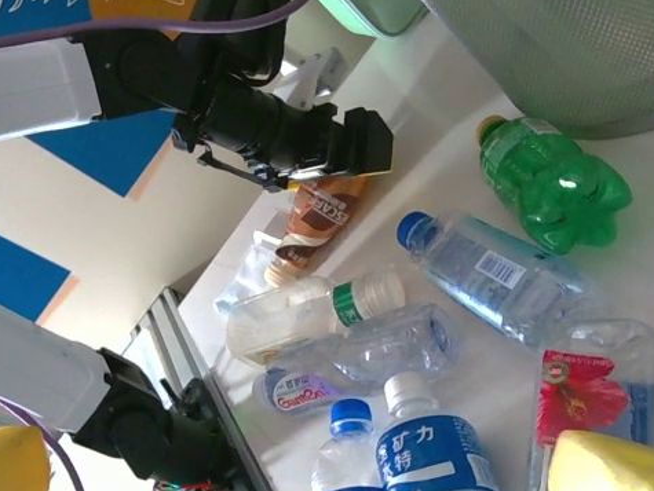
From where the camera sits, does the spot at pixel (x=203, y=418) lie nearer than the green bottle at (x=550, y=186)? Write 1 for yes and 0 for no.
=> 0
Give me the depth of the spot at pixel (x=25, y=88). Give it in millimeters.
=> From where the picture was taken, the spot at pixel (x=25, y=88) is about 339mm away.
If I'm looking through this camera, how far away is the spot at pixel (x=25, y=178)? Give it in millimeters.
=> The distance from the camera to the spot at pixel (x=25, y=178) is 634mm.
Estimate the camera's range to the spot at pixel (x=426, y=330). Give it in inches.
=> In camera coordinates, the spot at pixel (x=426, y=330) has a depth of 14.6in.
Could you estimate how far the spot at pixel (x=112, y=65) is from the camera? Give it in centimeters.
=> The spot at pixel (x=112, y=65) lies at roughly 36.0cm from the camera.
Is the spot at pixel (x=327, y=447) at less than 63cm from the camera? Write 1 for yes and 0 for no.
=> 1
